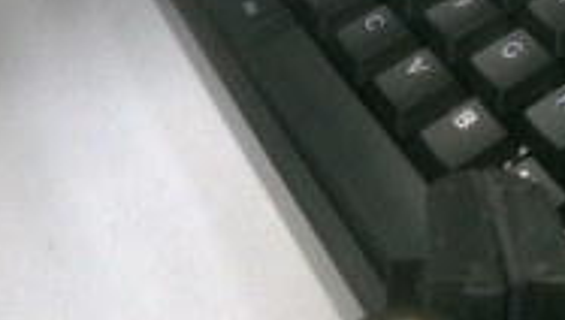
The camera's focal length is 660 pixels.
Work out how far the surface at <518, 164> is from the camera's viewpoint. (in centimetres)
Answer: Looks like 12.0 cm.
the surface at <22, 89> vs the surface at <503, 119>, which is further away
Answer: The surface at <22, 89> is deeper.
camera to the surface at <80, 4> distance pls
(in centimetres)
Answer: 22.8 cm from the camera.
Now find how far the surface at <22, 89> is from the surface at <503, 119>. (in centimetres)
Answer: Estimated: 14.5 cm.
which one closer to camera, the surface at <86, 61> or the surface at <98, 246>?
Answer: The surface at <98, 246> is the nearer one.
